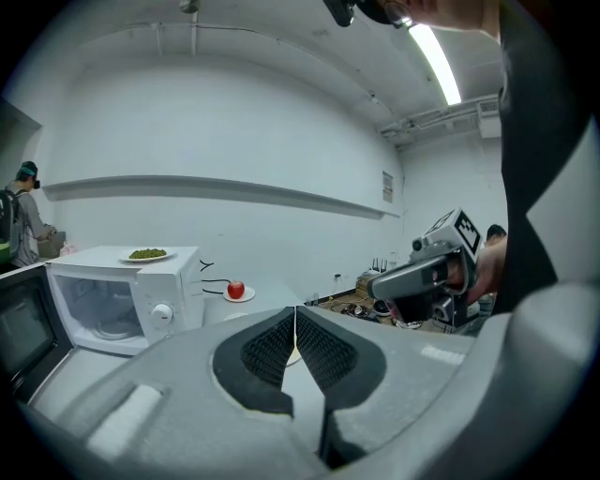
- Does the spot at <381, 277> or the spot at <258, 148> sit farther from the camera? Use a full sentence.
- Between the spot at <381, 277> and the spot at <258, 148>, the more distant from the lens is the spot at <258, 148>.
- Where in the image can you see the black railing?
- There isn't a black railing in this view.
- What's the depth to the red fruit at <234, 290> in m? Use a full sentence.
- The scene depth at the red fruit at <234, 290> is 0.59 meters.
